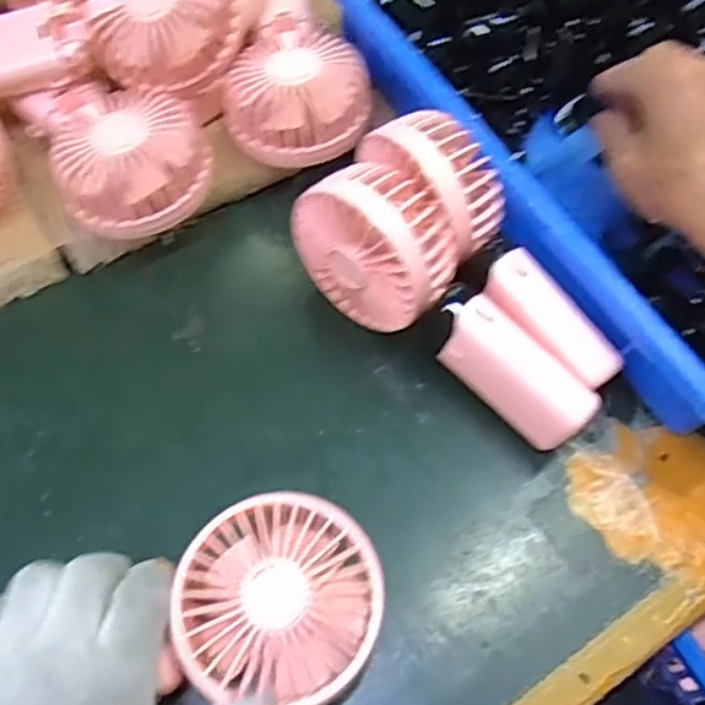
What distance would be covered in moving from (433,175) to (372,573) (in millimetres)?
197

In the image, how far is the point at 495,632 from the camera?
0.337 m

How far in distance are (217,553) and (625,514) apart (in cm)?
20.5

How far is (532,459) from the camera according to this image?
0.383m

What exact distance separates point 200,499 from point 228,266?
0.147 m

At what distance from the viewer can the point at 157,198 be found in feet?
1.308

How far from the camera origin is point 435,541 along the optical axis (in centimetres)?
36.0

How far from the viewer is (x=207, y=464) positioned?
1.230ft

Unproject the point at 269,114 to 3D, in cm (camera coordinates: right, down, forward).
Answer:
(-4.9, -13.8, 41.6)

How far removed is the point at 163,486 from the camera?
365mm

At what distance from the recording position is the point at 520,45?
0.449 meters

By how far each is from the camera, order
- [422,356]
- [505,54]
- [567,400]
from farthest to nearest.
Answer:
[505,54] > [422,356] > [567,400]

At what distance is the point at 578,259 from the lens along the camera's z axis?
1.208ft

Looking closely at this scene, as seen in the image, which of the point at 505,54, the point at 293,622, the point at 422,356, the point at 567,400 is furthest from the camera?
the point at 505,54

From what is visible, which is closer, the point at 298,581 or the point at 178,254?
the point at 298,581

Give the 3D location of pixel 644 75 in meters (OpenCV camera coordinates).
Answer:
(0.147, -0.139, 0.365)

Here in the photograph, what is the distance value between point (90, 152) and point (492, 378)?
25.0cm

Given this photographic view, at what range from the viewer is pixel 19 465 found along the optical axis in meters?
0.364

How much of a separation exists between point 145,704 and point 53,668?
3.7 centimetres

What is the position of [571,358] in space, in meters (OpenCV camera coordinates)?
(0.110, 0.003, 0.364)

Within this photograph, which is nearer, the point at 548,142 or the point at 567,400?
the point at 567,400

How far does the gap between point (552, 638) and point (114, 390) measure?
0.256 metres

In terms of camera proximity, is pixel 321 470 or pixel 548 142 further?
pixel 548 142
